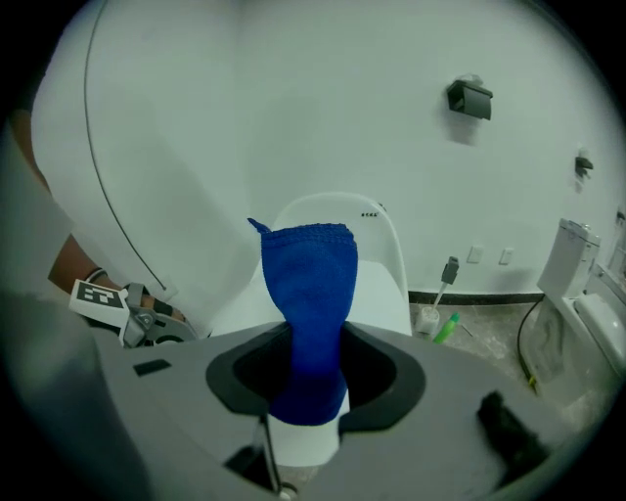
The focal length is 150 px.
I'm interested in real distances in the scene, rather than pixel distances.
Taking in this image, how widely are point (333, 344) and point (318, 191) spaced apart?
0.676 meters

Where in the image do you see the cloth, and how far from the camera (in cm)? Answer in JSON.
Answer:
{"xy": [309, 283], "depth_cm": 9.8}

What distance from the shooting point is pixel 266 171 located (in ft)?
2.314

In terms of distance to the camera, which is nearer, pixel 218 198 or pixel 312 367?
pixel 312 367

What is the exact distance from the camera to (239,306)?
11.65 inches

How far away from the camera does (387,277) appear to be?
32.6cm

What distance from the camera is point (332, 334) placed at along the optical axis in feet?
0.307

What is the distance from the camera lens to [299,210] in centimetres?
44.9

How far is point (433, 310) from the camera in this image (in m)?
0.584

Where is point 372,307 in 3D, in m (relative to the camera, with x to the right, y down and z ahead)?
(0.108, 0.110, 0.261)

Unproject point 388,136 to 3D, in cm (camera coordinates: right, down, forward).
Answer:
(29.7, -46.1, 47.5)

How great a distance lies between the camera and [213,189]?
0.602m

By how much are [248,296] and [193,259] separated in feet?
1.473

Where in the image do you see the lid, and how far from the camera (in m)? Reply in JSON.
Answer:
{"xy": [377, 294], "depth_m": 0.287}

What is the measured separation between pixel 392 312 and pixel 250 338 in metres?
0.260

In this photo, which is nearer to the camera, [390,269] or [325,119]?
[390,269]

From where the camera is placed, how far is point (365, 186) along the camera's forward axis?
0.598 metres

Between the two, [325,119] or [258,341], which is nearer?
[258,341]

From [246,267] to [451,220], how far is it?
44.02 inches
